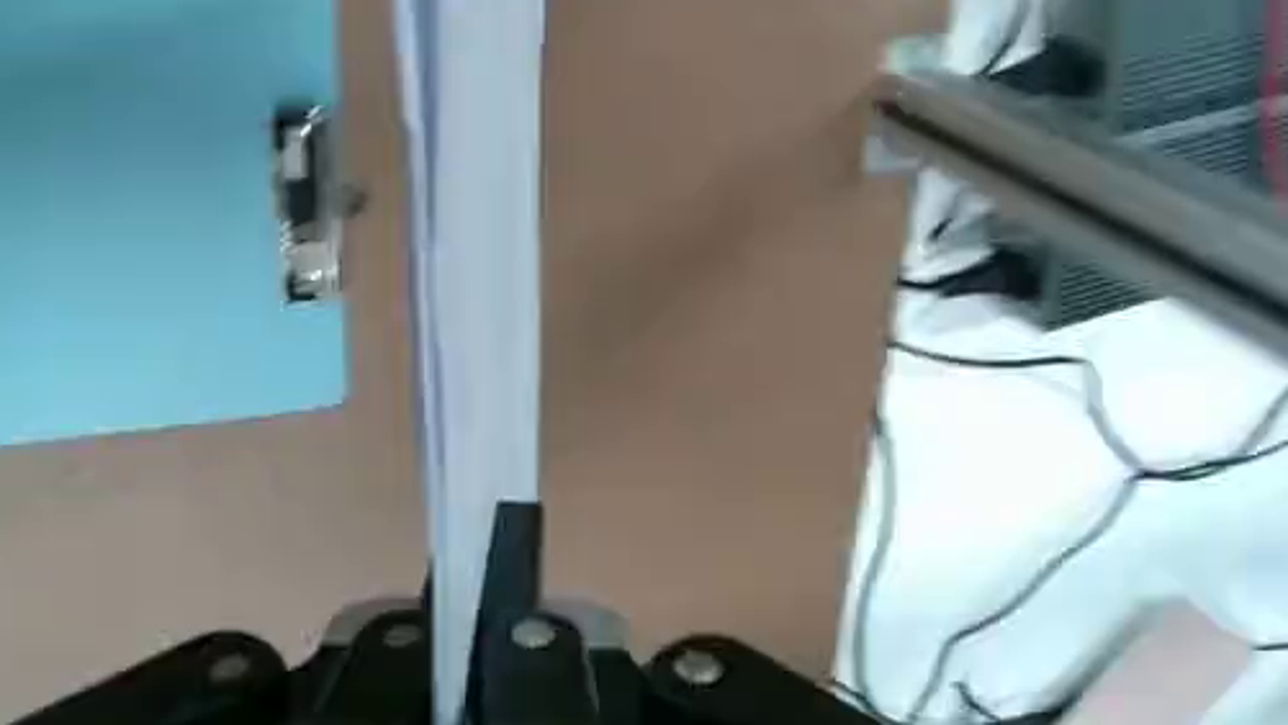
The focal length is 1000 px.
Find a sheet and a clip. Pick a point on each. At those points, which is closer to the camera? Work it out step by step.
Sheet: at (474, 145), depth ≈ 10.3 cm
Clip: at (309, 240), depth ≈ 46.5 cm
Comparison: 10.3 < 46.5
Answer: sheet
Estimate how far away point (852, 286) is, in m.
0.580
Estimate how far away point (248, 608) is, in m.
0.544
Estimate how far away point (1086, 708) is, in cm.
81.4
